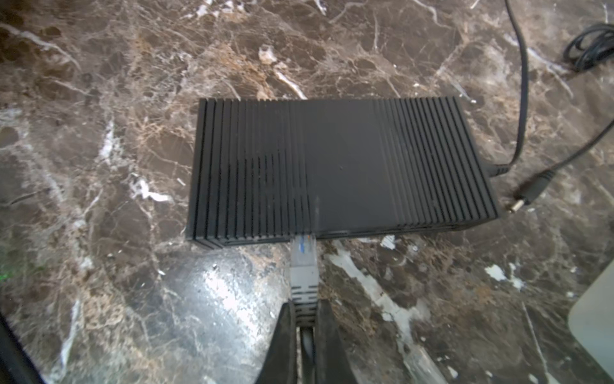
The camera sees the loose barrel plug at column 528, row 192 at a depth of 5.1 inches.
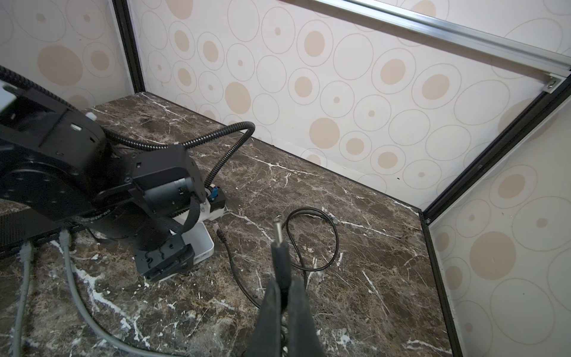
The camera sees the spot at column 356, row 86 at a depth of 22.7 inches.
